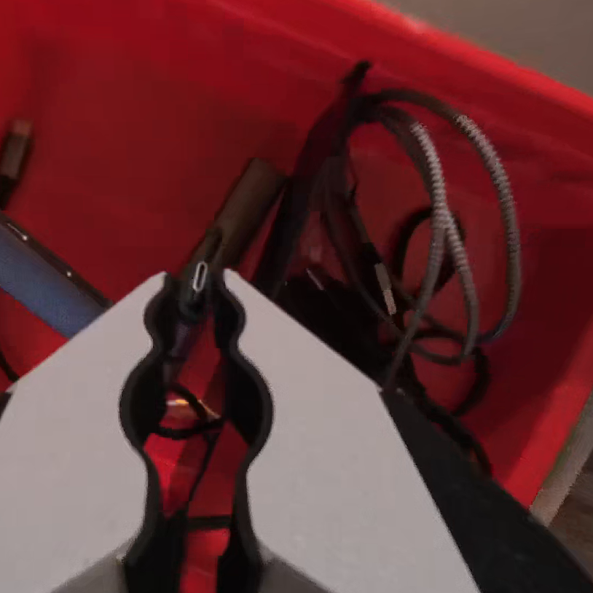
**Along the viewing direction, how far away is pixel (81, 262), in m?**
0.277 metres.

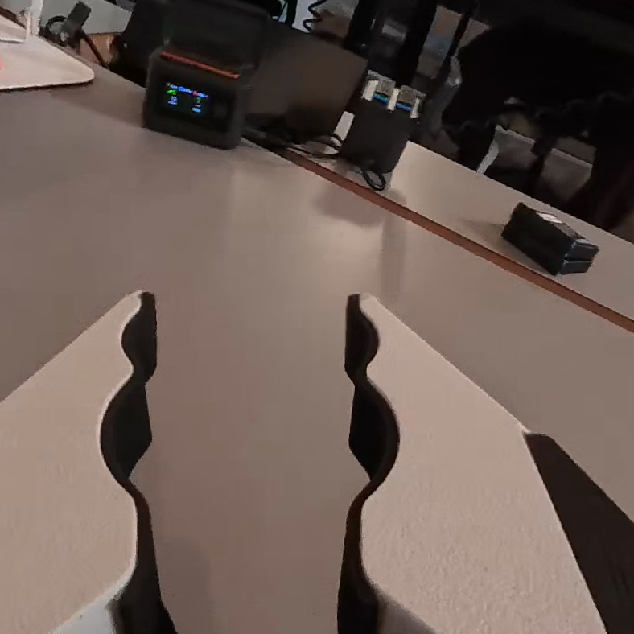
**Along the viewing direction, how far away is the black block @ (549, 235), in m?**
0.489 metres.

